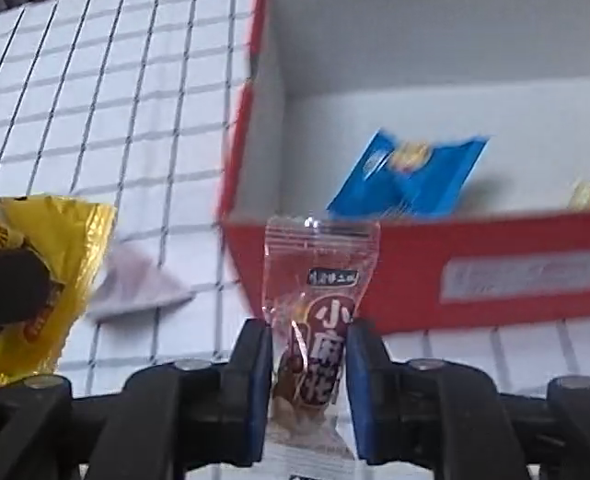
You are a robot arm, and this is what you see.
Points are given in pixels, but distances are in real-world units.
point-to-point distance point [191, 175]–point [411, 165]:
17 cm
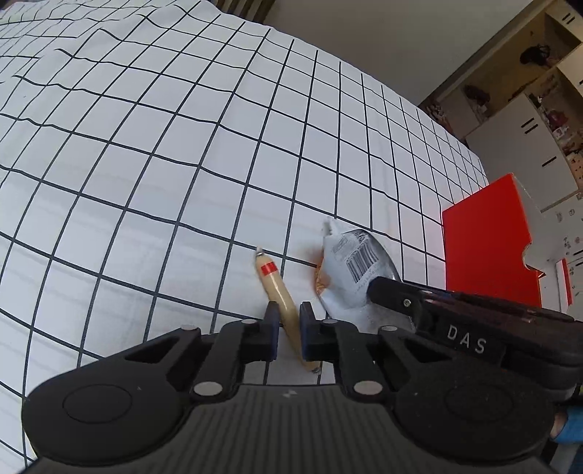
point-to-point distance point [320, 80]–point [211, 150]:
19 cm
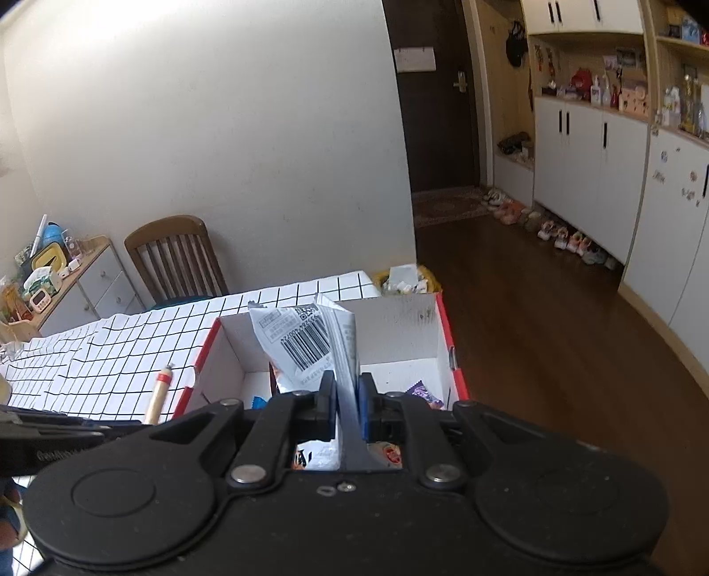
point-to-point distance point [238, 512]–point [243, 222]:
129 cm
